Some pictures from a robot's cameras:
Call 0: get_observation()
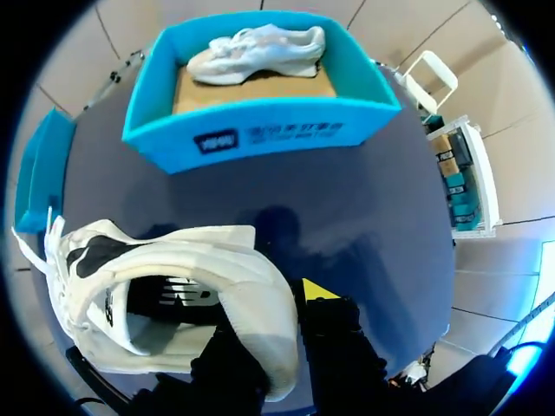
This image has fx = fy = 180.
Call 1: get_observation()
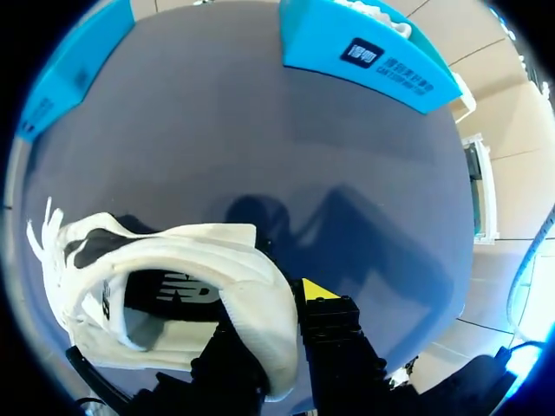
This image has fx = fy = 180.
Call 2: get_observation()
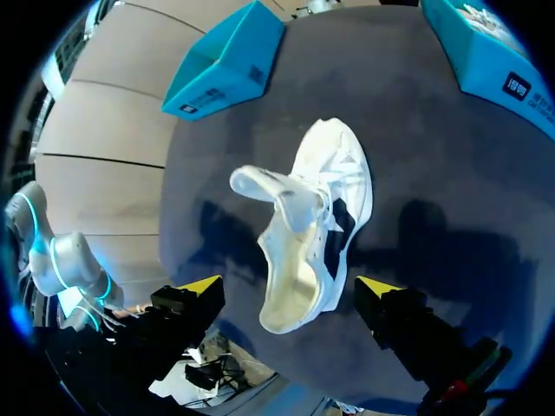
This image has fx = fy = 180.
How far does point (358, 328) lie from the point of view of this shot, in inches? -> 9.4
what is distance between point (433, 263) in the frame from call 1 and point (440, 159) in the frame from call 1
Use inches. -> 9.8
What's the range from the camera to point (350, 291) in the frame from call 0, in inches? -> 12.0
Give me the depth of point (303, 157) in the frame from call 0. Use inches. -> 12.3
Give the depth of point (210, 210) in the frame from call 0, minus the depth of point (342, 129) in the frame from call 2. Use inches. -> 2.4
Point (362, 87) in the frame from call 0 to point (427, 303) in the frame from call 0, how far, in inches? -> 21.6
